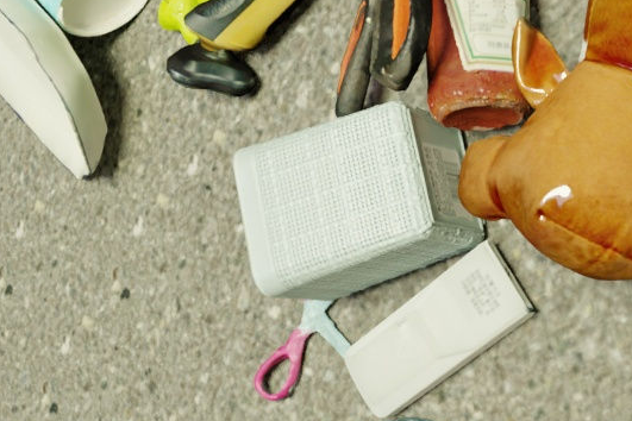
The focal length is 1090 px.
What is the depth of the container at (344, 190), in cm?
62.6
